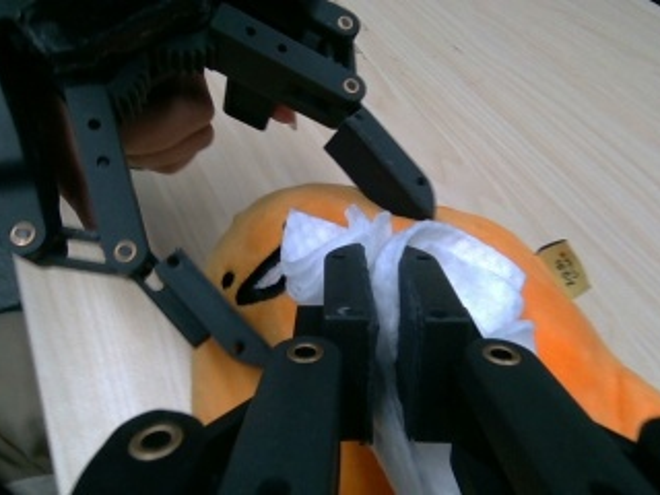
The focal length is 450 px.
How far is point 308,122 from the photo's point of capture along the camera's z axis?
304 mm

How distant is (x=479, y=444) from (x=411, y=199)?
0.087 metres

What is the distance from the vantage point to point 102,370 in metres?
0.194

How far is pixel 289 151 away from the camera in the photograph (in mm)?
285

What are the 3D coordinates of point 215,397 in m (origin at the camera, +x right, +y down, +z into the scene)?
(-0.030, 0.039, 0.117)

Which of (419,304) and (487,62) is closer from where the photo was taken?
(419,304)

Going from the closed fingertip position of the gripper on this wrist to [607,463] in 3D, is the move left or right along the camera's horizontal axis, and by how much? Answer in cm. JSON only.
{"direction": "right", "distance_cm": 2.0}

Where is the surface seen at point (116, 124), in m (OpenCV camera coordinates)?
(-0.055, -0.032, 0.116)

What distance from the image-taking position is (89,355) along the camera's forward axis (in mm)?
197

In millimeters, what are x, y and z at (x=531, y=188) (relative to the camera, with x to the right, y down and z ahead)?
(126, -37, 281)

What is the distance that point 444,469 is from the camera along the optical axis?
0.259 ft

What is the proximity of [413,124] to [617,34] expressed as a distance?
25.8 cm

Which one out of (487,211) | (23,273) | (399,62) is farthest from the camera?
(399,62)

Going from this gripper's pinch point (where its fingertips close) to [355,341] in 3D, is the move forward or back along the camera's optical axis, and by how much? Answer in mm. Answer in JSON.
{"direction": "back", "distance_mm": 40}

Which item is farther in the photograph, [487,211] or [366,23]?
[366,23]

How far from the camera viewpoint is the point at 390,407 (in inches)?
3.30

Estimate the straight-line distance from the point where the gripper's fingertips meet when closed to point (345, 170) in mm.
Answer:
50

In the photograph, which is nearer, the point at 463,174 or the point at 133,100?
the point at 133,100

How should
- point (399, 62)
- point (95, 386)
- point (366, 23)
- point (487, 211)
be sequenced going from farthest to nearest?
point (366, 23)
point (399, 62)
point (487, 211)
point (95, 386)

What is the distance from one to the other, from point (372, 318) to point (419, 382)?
0.013 m

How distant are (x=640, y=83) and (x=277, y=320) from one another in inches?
15.64

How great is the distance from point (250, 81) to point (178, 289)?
0.227 feet

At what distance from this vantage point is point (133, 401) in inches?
7.38

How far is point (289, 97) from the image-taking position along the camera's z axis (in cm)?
14.2

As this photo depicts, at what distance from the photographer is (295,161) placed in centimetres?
28.0

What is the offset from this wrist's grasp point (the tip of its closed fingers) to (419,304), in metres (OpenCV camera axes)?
(0.006, 0.003, -0.037)

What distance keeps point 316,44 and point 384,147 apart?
4.1 centimetres
